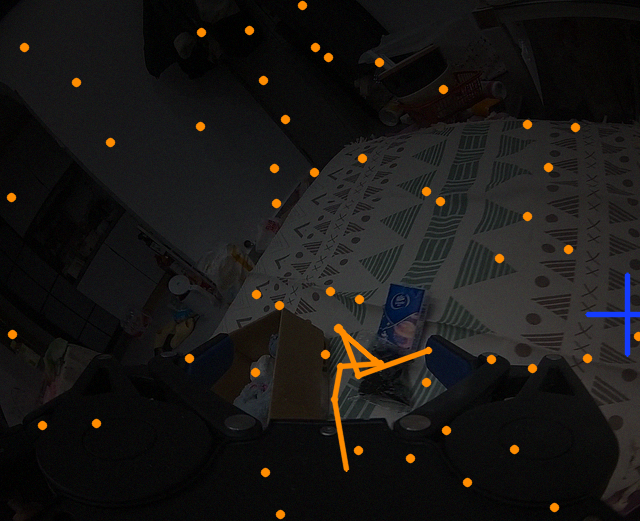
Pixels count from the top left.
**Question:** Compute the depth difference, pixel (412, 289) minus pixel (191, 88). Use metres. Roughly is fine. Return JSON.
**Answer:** {"estimate_m": -0.92}

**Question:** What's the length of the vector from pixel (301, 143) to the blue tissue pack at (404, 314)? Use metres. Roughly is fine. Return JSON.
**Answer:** {"estimate_m": 1.61}

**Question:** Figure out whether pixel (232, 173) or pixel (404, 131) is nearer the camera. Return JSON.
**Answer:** {"estimate": "pixel (404, 131)"}

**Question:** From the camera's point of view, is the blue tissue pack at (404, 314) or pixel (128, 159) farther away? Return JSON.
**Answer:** {"estimate": "pixel (128, 159)"}

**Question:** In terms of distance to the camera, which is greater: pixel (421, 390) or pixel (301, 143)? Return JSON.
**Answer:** {"estimate": "pixel (301, 143)"}

